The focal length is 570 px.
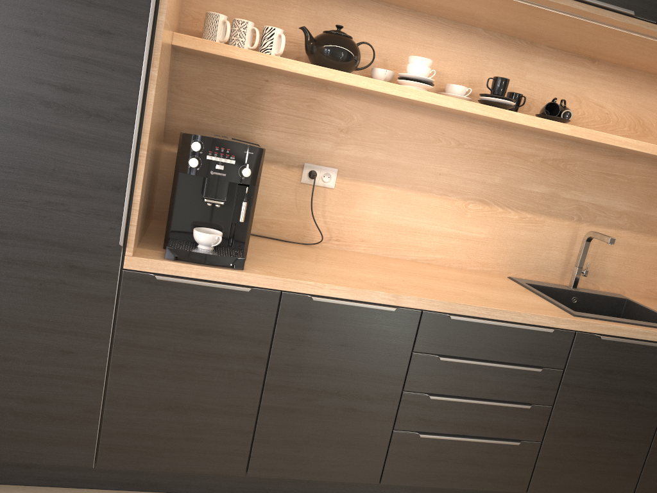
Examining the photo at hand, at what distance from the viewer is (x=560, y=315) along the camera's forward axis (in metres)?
2.12

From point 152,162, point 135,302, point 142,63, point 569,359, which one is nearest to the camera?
point 142,63

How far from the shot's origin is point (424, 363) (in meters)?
2.03

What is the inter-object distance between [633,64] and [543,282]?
1024mm

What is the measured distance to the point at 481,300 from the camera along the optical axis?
2.10 metres

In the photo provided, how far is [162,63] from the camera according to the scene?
1716 mm

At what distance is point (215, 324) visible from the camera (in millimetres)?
1843

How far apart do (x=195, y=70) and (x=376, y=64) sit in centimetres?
73

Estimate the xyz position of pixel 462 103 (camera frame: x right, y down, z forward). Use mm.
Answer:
(514, -549, 2177)

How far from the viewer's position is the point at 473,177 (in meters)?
2.53

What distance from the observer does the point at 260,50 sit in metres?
2.08

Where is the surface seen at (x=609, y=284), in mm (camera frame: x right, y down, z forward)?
(1383, 185, 2803)

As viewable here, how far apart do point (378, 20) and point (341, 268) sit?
1017 millimetres

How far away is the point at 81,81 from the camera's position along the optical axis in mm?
1599

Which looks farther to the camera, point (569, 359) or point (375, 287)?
point (569, 359)

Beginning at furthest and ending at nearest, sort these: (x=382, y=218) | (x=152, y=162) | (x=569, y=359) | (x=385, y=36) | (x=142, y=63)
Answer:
(x=382, y=218), (x=385, y=36), (x=569, y=359), (x=152, y=162), (x=142, y=63)

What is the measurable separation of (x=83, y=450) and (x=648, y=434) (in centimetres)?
215

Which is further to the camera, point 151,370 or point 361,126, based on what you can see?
point 361,126

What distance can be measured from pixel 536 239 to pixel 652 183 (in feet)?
2.07

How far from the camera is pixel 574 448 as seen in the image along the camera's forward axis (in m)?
2.25

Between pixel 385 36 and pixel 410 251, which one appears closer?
pixel 385 36

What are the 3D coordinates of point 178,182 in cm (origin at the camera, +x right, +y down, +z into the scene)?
(-49, -21, 185)

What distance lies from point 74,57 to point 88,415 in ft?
3.61
